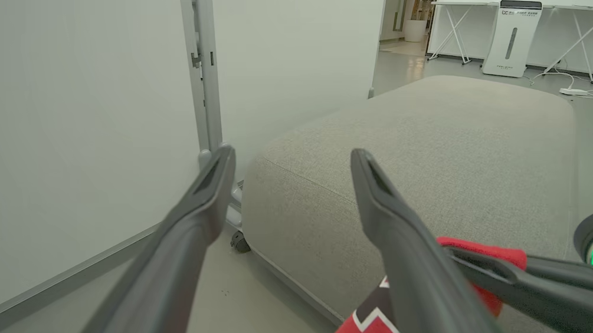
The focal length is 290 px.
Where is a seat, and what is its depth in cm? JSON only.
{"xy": [437, 134], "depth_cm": 58.2}
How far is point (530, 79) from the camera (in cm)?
252.3
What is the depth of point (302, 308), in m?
0.605
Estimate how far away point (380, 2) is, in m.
1.271
